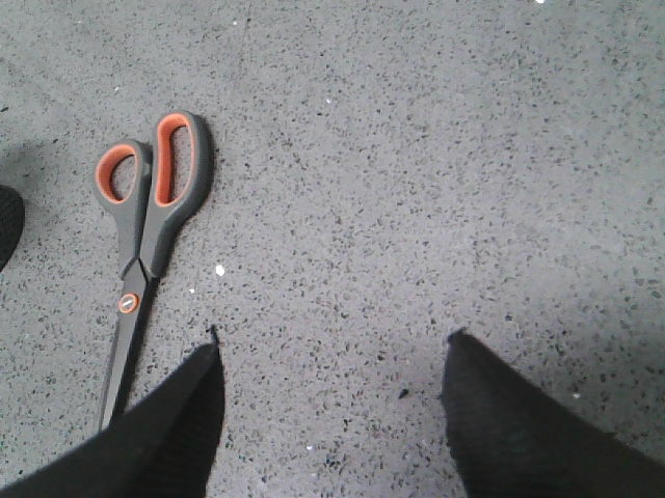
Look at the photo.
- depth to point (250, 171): 29 centimetres.
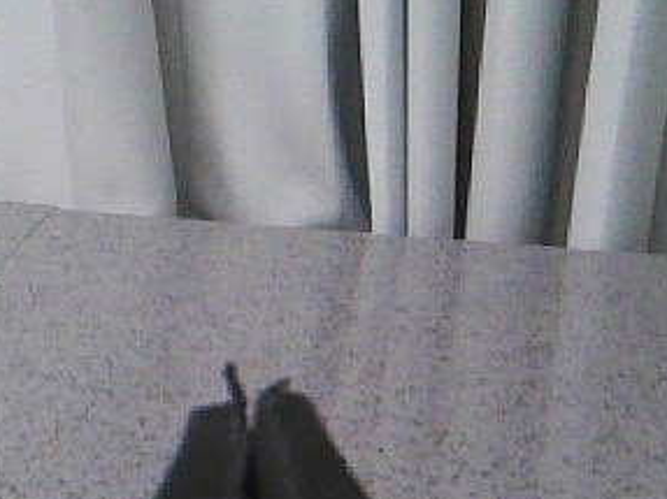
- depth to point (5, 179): 69 centimetres.
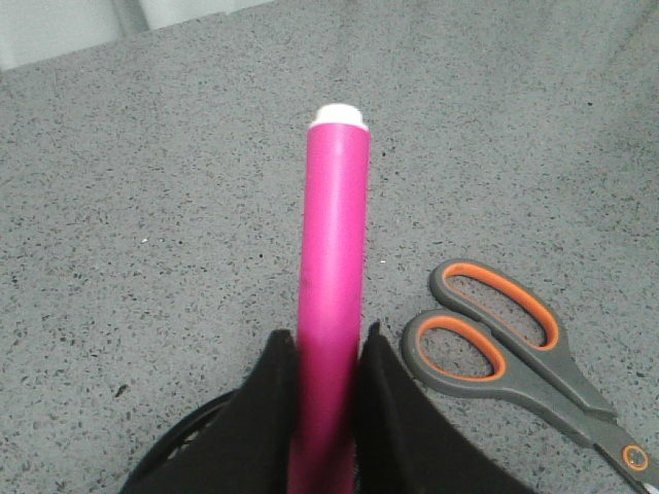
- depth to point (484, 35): 46 centimetres.
